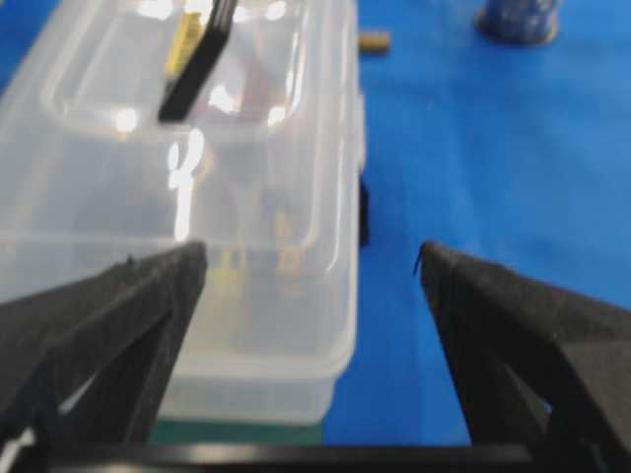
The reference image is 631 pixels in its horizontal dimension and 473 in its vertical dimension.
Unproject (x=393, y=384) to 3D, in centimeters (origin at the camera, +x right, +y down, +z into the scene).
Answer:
(4.9, 8.3, 34.3)

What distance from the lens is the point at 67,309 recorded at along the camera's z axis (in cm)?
10.7

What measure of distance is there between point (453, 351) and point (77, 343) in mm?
81

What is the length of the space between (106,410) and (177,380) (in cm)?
18.3

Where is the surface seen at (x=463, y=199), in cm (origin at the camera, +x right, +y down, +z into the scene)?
(11.1, -2.3, 43.6)

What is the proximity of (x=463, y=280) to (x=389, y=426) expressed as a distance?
8.64 inches

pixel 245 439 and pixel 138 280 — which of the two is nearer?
pixel 138 280

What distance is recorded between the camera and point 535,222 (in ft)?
1.384

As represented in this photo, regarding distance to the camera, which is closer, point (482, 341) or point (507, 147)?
point (482, 341)

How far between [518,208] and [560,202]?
0.103ft

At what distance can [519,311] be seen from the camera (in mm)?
106

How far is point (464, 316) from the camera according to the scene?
130mm

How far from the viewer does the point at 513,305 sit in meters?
0.110

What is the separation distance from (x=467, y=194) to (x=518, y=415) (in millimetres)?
328

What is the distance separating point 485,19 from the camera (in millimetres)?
571

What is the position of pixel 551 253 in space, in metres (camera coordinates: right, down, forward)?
(0.159, 0.014, 0.404)

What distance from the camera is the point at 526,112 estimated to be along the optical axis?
1.634ft

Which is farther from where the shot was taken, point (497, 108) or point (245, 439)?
point (497, 108)

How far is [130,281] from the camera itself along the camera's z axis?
0.411 ft

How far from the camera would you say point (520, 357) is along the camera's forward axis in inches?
3.99

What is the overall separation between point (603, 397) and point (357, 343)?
276mm

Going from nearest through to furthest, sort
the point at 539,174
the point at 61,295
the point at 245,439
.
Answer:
1. the point at 61,295
2. the point at 245,439
3. the point at 539,174

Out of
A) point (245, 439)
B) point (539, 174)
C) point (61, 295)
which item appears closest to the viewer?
point (61, 295)
